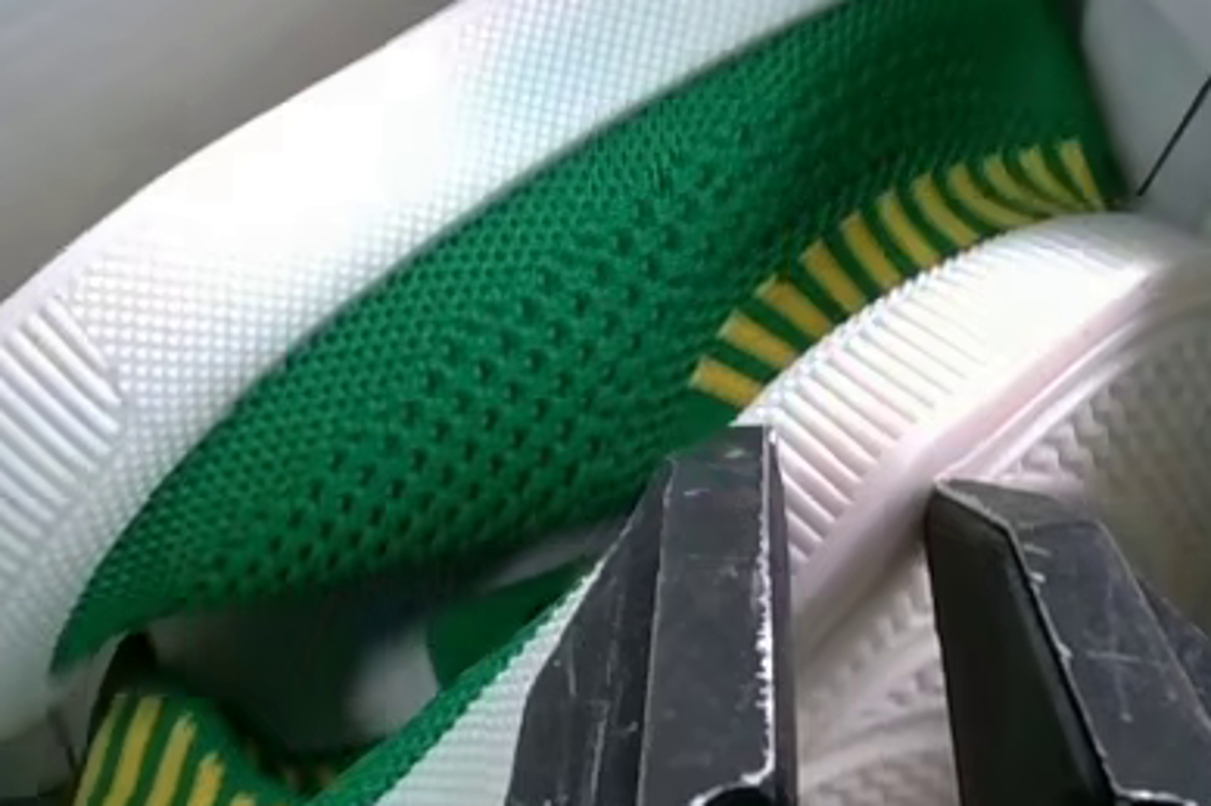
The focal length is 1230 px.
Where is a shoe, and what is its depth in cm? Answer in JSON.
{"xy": [400, 331], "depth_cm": 11.6}
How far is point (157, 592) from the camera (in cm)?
12.1
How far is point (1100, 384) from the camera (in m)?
0.105
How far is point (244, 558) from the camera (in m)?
0.116
